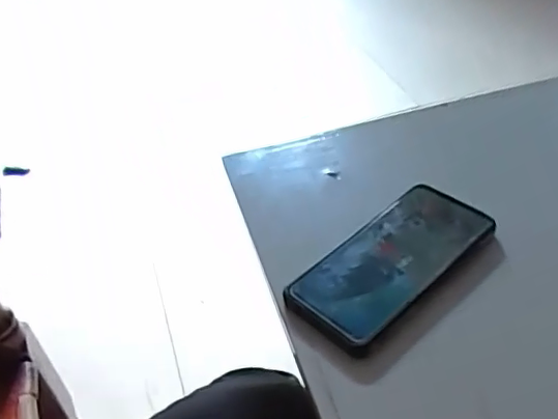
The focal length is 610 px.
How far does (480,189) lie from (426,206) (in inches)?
11.10

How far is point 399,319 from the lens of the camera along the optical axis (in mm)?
422

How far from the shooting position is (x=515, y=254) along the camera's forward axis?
21.63 inches

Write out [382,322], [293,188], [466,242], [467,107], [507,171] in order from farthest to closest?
[507,171] > [467,107] > [293,188] > [466,242] > [382,322]

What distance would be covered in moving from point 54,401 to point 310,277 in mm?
591

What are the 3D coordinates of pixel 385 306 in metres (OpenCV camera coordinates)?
(0.077, 0.069, 0.433)

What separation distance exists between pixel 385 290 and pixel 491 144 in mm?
351

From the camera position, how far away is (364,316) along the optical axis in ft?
1.401

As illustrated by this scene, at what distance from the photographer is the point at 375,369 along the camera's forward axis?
16.06 inches

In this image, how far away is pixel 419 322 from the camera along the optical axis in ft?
1.390

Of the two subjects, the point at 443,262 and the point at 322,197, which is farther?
the point at 322,197

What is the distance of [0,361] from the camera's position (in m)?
0.764

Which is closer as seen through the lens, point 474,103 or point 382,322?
point 382,322

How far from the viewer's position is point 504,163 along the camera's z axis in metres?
0.744

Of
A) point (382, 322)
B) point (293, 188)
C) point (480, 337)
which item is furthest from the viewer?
point (293, 188)

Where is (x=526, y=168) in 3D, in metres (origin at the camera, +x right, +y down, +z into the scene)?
(0.308, -0.051, 0.746)

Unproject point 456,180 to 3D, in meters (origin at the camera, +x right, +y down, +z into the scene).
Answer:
(0.221, -0.036, 0.753)

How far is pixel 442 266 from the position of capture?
1.486 feet

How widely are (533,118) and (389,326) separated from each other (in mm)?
402

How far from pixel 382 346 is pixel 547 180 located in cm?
45.8

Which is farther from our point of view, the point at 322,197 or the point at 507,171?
the point at 507,171

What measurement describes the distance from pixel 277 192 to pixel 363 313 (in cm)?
17.7

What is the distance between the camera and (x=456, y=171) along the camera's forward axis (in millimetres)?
742
